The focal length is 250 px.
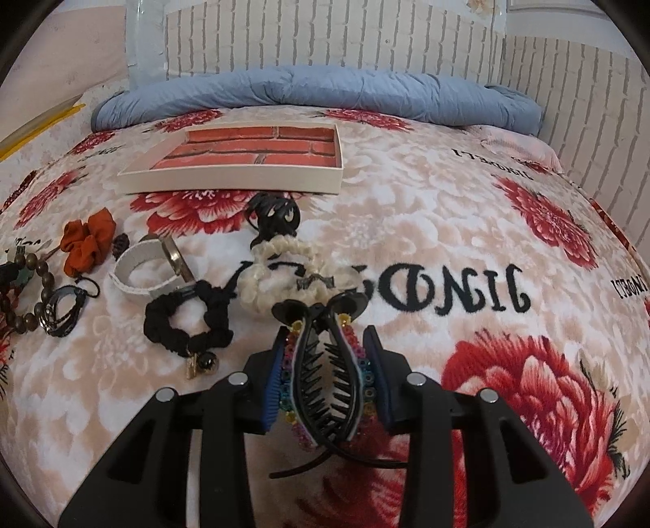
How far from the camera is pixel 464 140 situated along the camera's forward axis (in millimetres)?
628

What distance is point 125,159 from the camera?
0.389 m

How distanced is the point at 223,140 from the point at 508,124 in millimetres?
941

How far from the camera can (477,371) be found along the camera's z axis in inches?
5.27

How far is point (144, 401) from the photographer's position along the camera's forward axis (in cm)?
10.1

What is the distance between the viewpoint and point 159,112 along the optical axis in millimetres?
682

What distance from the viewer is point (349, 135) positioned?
47.1cm

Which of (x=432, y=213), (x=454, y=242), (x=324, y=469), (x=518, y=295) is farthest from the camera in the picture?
(x=432, y=213)

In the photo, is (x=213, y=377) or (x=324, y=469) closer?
(x=324, y=469)

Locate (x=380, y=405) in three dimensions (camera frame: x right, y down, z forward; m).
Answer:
(0.018, 0.047, 0.074)

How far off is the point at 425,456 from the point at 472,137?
930 millimetres

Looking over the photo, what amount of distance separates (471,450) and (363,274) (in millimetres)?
160

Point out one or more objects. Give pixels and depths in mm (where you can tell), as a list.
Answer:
- dark cord bracelet (63,310)
- cream scrunchie (284,272): 199 mm
- black scrunchie (183,325)
- rolled blue quilt (317,91): 691 mm
- shallow tray (228,180): 278 mm
- white cuff (142,267): 186 mm

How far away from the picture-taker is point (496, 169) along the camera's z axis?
0.461m

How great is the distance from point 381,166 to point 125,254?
354mm

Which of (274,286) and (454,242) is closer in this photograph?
(274,286)

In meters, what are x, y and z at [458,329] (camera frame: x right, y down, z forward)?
(0.098, 0.047, 0.163)

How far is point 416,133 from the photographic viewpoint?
571mm
